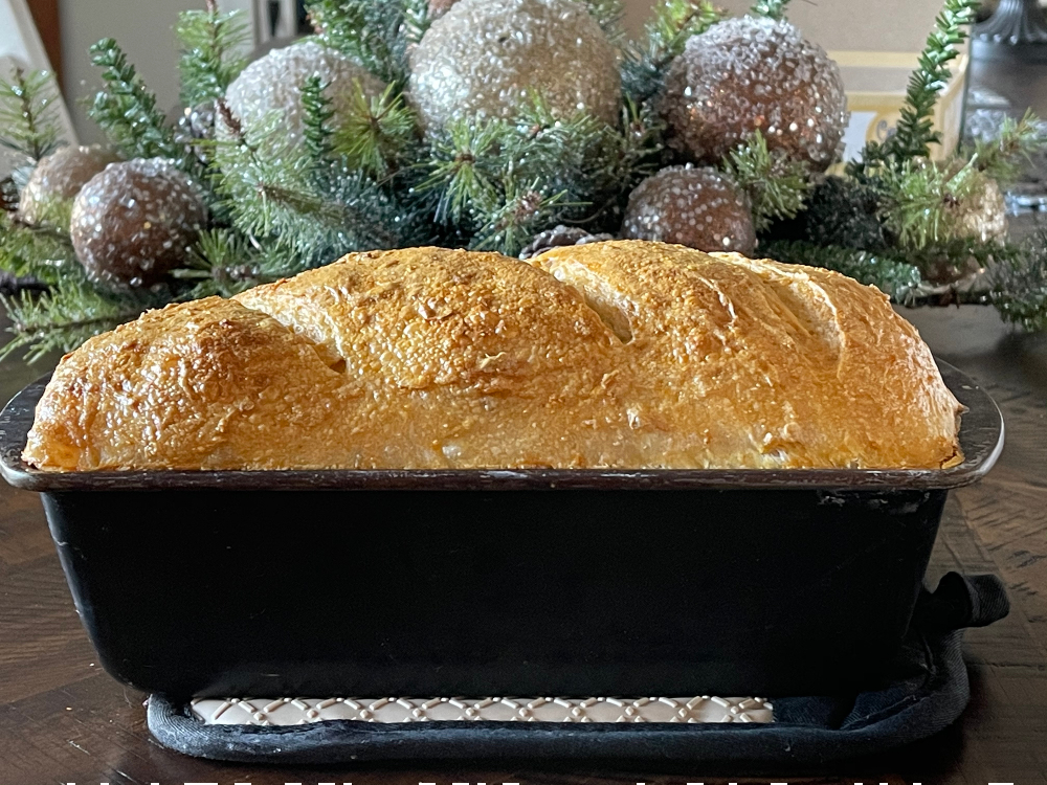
1. Which one is more in the foreground, the baked bread loaf at (507, 373) or the glittery ornament ball at (755, 92)?
the baked bread loaf
2. Which one is more in the foreground, the pine cone at (560, 240) or the black fabric pot holder at (788, 736)?
the black fabric pot holder
3. Which one is more in the foreground, the surface at (1027, 497) or the surface at (927, 658)?
the surface at (927, 658)
4. the depth at the surface at (169, 218)?
59.2 cm
5. What's the range from the camera to the surface at (1007, 361)?
62.8 cm
6. how far is the baked bread loaf at (507, 373) from the black fabric pot holder at (788, 736) in real life
11.8 cm
